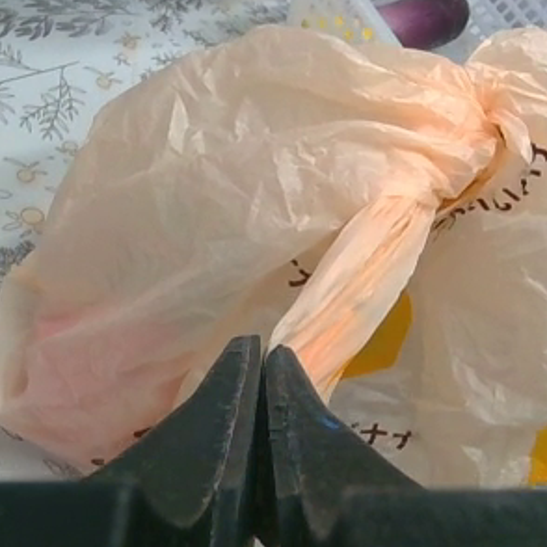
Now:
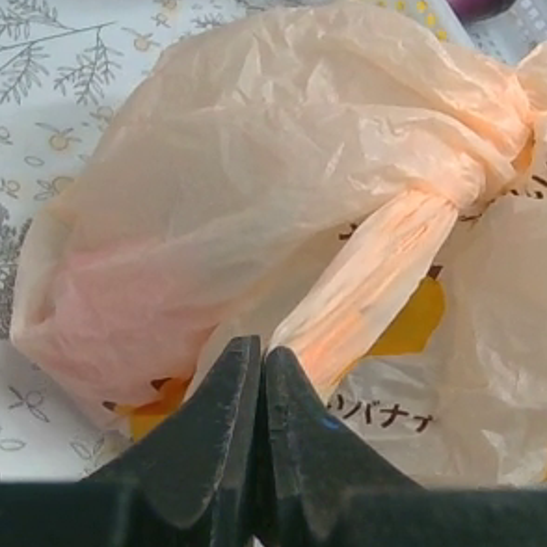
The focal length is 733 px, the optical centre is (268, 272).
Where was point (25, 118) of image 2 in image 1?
out of view
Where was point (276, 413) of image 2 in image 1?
on the gripper
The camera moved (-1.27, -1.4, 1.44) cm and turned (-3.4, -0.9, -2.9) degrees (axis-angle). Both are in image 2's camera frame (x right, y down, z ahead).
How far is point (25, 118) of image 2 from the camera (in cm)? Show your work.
In image 1: out of view, so can't triangulate
Depth ≈ 35.2 cm
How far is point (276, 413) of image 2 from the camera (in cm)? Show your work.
In image 1: it moves with the camera, so can't triangulate
Depth ≈ 10.3 cm
